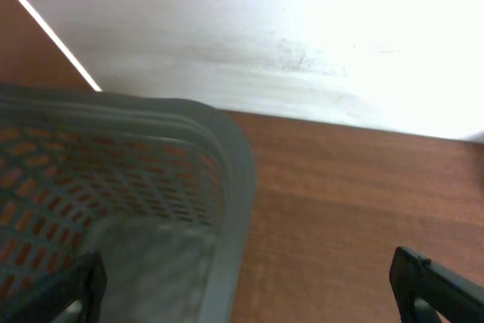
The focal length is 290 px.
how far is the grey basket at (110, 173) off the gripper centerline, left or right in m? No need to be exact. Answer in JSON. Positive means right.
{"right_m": -0.16}
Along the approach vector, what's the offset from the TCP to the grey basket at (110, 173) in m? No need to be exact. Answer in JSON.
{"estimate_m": 0.22}
